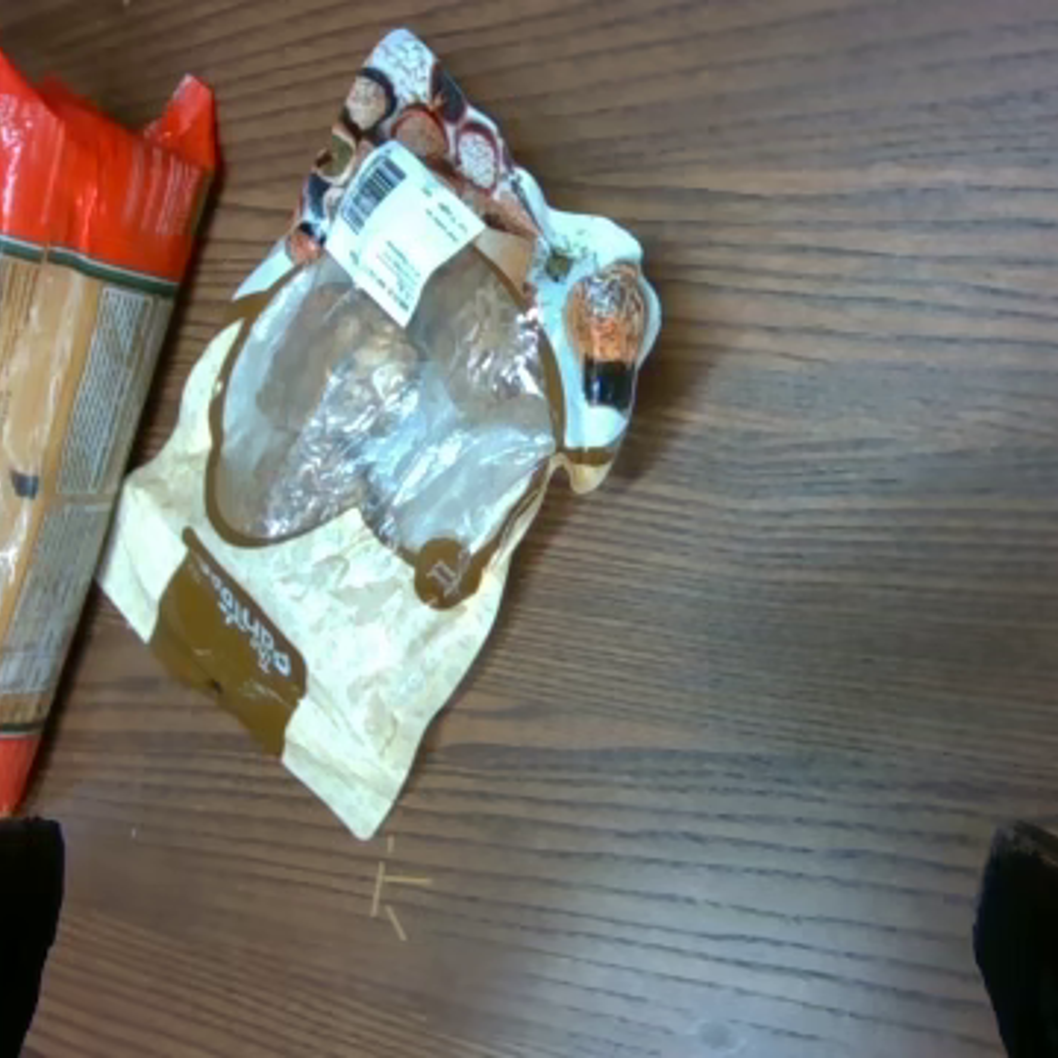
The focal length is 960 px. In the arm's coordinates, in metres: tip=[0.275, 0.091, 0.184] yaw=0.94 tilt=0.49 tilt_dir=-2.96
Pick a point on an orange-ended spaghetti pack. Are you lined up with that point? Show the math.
Orange-ended spaghetti pack: at (86, 221)
Going straight down, the gripper lands at: (759, 586)
Gap right in the image: about -0.207 m
Gap up in the image: about 0.110 m
Image right, in the arm's axes = (cos(yaw), sin(yaw)) = (cos(0.94), sin(0.94)) = (0.590, 0.808)
Image up, in the arm's axes = (-sin(yaw), cos(yaw)) = (-0.808, 0.590)
Move = gap right * image right + gap up * image up = -0.207 * (0.590, 0.808) + 0.110 * (-0.808, 0.590) = (-0.211, -0.102) m
New position = tip + move = (0.275, 0.091) + (-0.211, -0.102) = (0.064, -0.011) m
Distance to move = sqrt((-0.211)^2 + (-0.102)^2) = 0.234 m
Lined up (within 0.02 m)? 0.234 >= 0.02, so no
